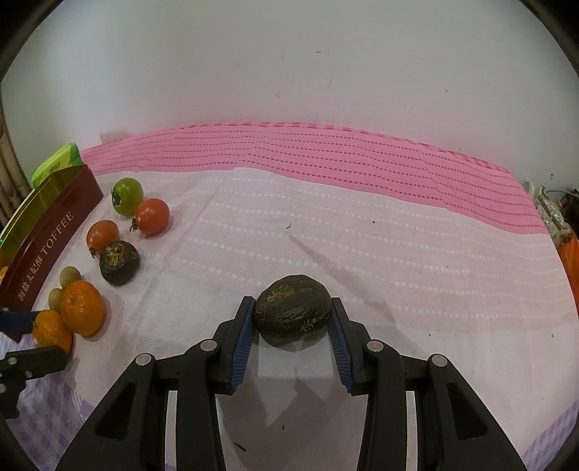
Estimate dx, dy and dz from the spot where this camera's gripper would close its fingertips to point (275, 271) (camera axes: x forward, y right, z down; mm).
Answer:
(16, -12, -19)

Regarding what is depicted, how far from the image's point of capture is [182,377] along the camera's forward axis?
0.06 meters

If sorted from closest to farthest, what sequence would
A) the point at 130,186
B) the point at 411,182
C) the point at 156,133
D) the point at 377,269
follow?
the point at 377,269
the point at 130,186
the point at 411,182
the point at 156,133

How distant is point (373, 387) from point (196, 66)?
1.402 ft

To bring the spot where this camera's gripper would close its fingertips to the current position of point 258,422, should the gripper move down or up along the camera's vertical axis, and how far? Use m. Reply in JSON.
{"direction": "down", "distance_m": 0.054}

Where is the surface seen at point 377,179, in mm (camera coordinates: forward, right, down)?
(219, 92, -69)

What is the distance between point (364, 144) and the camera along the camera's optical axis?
26.6 cm

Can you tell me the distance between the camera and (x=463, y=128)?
248mm

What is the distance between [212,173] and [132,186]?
88 millimetres

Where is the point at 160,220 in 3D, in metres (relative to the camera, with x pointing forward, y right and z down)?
(0.158, -0.106, -0.020)

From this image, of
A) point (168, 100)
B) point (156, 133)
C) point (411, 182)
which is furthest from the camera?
point (156, 133)

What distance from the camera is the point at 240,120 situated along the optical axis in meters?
0.32

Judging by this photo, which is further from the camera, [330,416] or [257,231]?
[257,231]

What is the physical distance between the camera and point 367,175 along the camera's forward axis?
223mm

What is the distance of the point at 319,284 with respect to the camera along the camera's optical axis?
11.4 cm

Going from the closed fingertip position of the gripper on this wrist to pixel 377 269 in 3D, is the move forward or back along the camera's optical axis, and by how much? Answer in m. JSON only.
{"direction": "forward", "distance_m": 0.019}

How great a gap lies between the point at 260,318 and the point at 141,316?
0.09 metres

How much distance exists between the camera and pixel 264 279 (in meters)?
0.14

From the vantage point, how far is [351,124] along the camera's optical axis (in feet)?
0.99

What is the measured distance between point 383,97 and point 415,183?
0.502 ft

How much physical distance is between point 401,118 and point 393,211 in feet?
0.65

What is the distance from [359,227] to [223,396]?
153 millimetres

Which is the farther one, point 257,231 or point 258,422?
point 257,231

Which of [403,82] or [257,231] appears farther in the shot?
[403,82]

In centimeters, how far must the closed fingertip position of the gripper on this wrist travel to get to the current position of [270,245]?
4.9

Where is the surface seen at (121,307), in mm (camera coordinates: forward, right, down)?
(121, -121, 44)

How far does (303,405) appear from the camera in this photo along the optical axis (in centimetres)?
9.3
